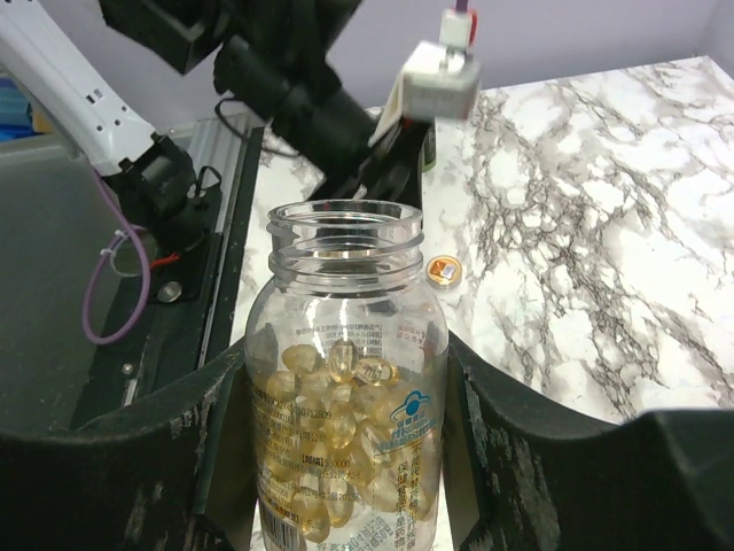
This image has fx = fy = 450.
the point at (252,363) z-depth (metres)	0.103
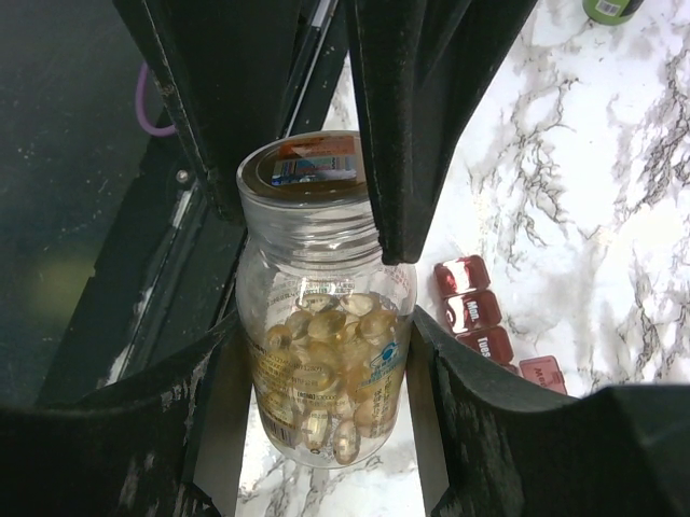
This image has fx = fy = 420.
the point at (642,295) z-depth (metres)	0.336
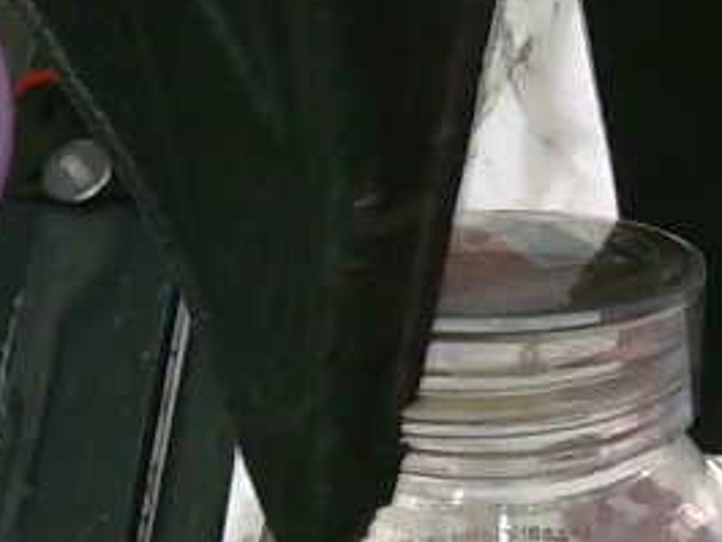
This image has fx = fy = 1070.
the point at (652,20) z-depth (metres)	0.106
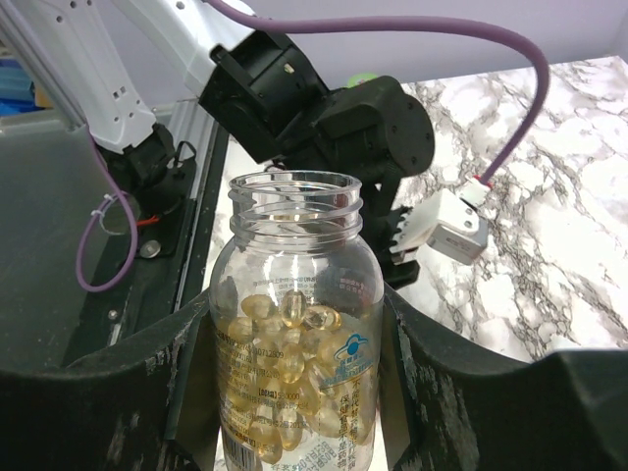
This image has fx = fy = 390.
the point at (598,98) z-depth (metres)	0.618
